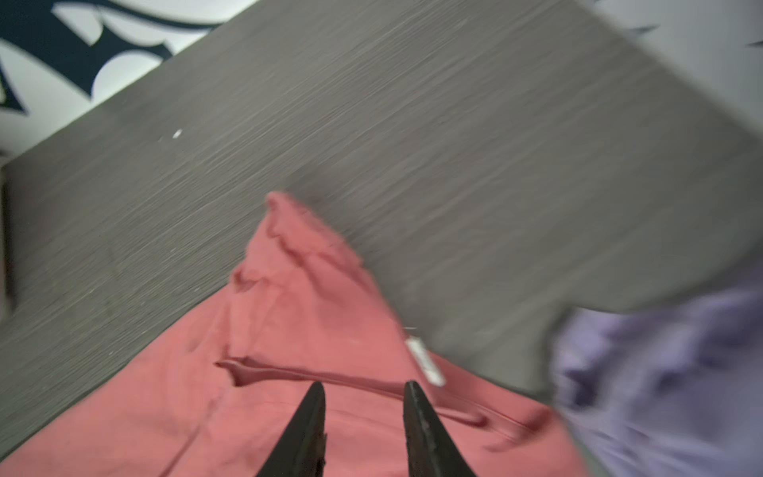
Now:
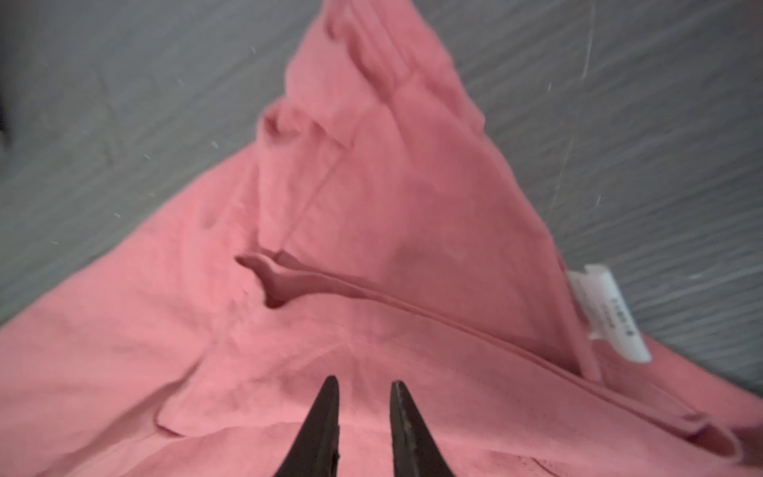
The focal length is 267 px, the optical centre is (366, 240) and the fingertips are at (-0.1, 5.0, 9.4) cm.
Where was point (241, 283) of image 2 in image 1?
[218, 381]
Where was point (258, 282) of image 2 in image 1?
[230, 375]
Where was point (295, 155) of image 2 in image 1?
[253, 296]
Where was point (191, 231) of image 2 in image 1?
[177, 356]
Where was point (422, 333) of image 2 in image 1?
[342, 398]
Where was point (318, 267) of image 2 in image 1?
[271, 365]
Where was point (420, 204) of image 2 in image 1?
[329, 315]
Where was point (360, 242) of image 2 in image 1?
[297, 343]
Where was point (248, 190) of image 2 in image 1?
[222, 320]
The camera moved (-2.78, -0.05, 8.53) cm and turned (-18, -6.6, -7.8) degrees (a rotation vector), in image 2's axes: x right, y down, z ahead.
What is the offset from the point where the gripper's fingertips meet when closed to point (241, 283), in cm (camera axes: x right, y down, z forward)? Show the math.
Same point in image 1: (218, 381)
Lens distortion: small
Corrected for the turn = (218, 381) rotated by (18, 6.6, 7.8) degrees = (257, 266)
Shift in y = 266 - 283 = -17 px
Pixels from centre = 266 - 240 = 26 px
Depth = (focal length × move down - pixels from centre × move ahead) / shift = (267 × (-0.05) - 26 × 8.53) / (-17) = (-13.35 - 221.78) / (-17) = -235.13 / (-17) = 13.8 cm
Right of the camera = (x - centre x) × depth / focal length = (241 - 366) × 13.8 / 267 = -6.5 cm
Down from the camera = (y - centre y) × depth / focal length = (283 - 240) × 13.8 / 267 = 2.2 cm
From the fingertips = (right, down, depth) - fingertips = (-6.5, 2.2, 13.8) - (-0.1, 5.0, 9.4) = (-6.4, -2.8, 4.4) cm
Would closing now pinch that exact spot? no
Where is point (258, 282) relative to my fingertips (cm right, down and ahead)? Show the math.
Same point in image 1: (230, 375)
Lens distortion: small, but non-square pixels can throw off triangulation
Estimated depth ≈ 13.4 cm
Right of the camera = (x - centre x) × depth / focal length = (258 - 366) × 13.4 / 267 = -5.4 cm
Down from the camera = (y - centre y) × depth / focal length = (282 - 240) × 13.4 / 267 = 2.1 cm
From the fingertips = (right, down, depth) - fingertips = (-5.4, 2.1, 13.4) - (-0.1, 5.0, 9.4) = (-5.3, -2.9, 4.0) cm
Would closing now pinch that exact spot? no
